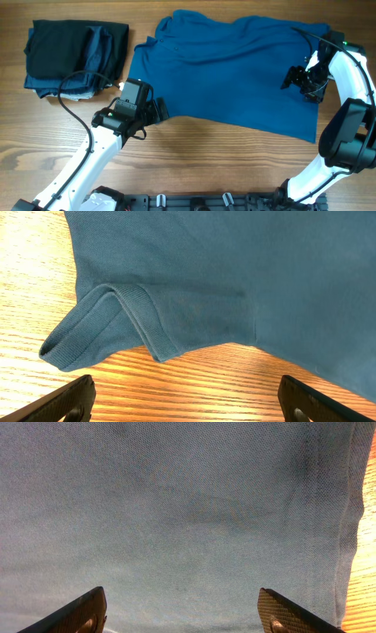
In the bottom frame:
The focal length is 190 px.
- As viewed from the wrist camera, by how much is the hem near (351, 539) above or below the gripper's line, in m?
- up 0.006m
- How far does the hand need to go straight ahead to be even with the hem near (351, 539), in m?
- 0.049m
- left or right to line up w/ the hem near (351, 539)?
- right
